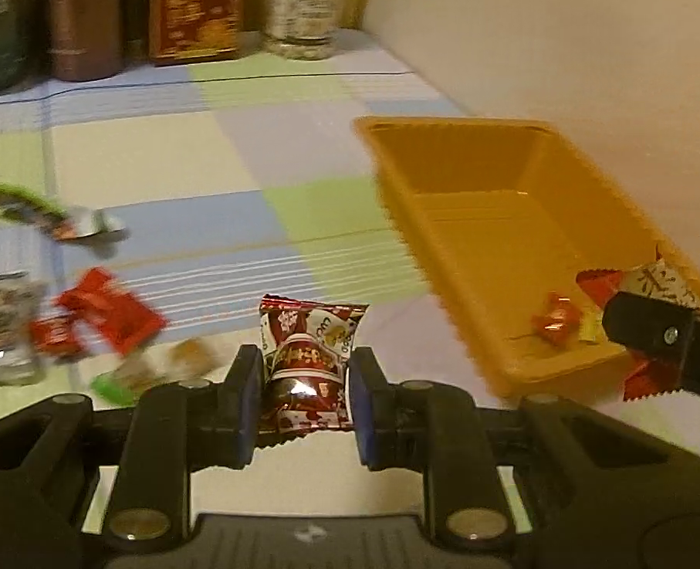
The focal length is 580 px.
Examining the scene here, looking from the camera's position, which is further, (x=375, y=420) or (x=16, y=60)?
(x=16, y=60)

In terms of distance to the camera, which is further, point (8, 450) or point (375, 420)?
point (375, 420)

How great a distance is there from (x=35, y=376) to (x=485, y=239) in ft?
1.17

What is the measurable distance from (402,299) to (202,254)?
0.15 m

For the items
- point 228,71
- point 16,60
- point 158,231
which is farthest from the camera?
point 228,71

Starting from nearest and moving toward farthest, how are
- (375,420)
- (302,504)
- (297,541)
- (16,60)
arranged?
(297,541), (375,420), (302,504), (16,60)

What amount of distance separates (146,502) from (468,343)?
316mm

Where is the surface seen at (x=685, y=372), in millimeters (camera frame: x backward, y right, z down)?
(-136, 90, 26)

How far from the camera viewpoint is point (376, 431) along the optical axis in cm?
10.3

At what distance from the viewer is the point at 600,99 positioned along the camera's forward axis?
0.49 m

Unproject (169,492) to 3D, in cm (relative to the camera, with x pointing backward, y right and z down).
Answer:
(-7.0, -2.3, 2.8)

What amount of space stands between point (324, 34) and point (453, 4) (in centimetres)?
16.7

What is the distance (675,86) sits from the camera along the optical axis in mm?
412

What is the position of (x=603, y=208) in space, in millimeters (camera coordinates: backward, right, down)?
(-460, 219, -61)

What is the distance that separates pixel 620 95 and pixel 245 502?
1.478ft

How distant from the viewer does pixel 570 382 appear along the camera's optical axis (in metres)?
0.36

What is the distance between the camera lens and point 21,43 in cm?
51.0

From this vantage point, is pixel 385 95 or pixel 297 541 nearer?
pixel 297 541

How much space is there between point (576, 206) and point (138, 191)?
379 mm

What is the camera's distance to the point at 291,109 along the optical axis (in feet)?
1.93

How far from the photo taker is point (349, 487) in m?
0.29

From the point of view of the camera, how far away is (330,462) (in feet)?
1.00

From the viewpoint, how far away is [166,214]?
0.43m
